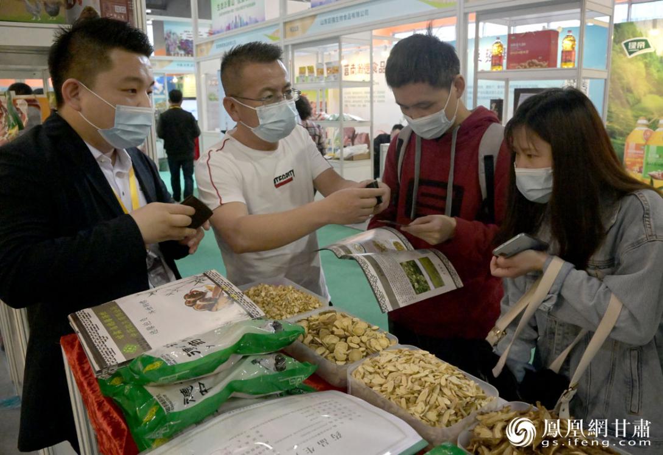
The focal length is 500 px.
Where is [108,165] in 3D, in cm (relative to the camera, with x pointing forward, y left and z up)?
(154, 69, 19)

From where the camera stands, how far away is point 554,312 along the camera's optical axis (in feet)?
4.07

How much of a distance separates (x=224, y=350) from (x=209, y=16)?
15917mm

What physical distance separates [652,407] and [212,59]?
9250 millimetres

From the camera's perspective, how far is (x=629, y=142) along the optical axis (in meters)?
4.51

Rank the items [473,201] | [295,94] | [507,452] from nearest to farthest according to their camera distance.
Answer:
[507,452], [473,201], [295,94]

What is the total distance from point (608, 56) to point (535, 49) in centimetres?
75

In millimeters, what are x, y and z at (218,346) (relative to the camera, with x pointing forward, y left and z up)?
(946, 214, -227)

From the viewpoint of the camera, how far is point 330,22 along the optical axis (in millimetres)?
6246

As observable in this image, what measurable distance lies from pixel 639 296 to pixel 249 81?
53.7 inches

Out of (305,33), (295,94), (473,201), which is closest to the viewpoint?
(473,201)

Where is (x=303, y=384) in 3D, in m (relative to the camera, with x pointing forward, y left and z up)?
(1.05, 0.06, -0.33)

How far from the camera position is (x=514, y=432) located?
2.65 ft

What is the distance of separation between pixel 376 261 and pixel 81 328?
0.73 meters

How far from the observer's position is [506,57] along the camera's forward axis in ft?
13.4

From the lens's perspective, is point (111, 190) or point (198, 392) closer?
point (198, 392)

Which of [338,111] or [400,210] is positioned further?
[338,111]

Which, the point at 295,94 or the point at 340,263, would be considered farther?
the point at 340,263

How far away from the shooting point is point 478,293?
1724mm

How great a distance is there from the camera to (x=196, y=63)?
9.68 m

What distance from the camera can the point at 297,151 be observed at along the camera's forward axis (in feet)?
6.32

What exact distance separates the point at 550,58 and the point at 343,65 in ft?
10.7

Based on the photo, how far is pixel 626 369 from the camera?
4.06 ft
